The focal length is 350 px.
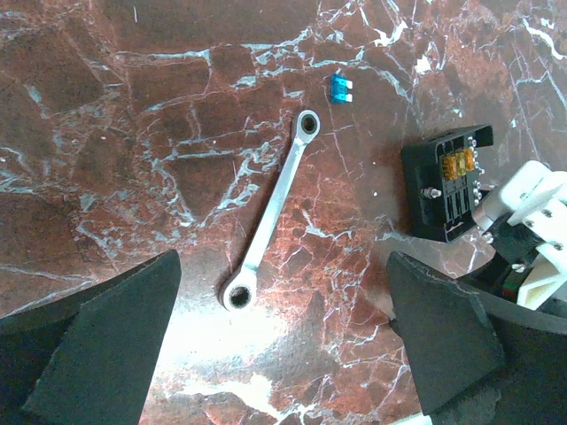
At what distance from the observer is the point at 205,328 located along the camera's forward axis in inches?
8.21

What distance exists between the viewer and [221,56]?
199 mm

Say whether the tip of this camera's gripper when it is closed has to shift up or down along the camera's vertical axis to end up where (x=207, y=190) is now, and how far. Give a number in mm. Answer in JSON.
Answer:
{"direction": "up", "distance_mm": 31}

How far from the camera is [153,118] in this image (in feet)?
0.598

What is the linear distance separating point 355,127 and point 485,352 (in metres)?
0.206

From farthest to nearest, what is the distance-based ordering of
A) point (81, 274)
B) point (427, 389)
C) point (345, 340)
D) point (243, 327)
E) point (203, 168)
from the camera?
point (345, 340)
point (243, 327)
point (203, 168)
point (81, 274)
point (427, 389)

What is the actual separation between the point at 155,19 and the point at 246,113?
68 mm

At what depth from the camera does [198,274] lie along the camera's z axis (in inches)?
8.00

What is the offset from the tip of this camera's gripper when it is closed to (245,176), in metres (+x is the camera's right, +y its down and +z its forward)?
(-0.018, -0.041, 0.065)

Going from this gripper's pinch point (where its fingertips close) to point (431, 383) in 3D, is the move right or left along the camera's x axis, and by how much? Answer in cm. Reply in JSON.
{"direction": "right", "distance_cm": 5.1}

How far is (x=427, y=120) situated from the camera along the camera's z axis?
0.304m

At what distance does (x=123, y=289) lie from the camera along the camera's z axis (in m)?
0.100

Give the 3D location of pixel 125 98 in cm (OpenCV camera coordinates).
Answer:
(-8.1, -5.8, 17.4)

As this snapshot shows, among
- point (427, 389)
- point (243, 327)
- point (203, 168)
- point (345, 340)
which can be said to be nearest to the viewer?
point (427, 389)

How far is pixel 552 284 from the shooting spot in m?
0.179

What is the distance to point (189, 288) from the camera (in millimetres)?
201

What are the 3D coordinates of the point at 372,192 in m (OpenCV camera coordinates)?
(0.070, -0.017, 0.274)

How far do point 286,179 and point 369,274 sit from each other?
4.52 inches

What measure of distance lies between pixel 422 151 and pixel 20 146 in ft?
0.841

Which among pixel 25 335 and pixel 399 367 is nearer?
pixel 25 335

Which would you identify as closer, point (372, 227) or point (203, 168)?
point (203, 168)

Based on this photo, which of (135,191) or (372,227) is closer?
(135,191)

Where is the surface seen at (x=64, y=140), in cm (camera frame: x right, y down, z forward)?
(-10.4, -3.4, 16.2)

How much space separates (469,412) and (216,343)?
16.0 centimetres

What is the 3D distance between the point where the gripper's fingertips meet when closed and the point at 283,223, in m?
0.083

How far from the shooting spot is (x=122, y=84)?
6.81 inches

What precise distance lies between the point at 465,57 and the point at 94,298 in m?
0.367
